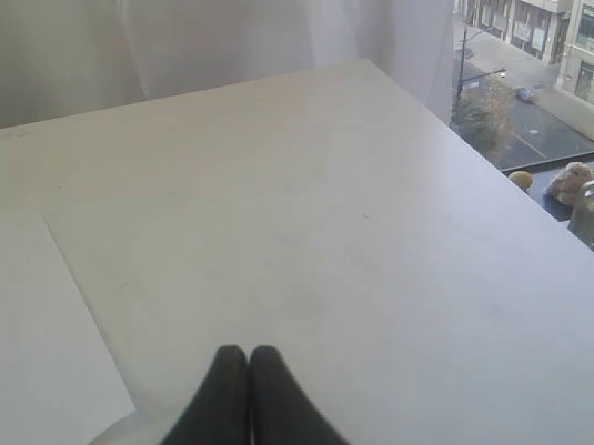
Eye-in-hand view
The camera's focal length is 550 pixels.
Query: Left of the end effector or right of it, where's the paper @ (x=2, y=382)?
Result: Left
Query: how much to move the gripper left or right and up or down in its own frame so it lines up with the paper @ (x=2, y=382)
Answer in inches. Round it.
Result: Left 6 inches, down 5 inches
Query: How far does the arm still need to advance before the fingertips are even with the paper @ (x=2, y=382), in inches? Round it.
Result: Around 7 inches
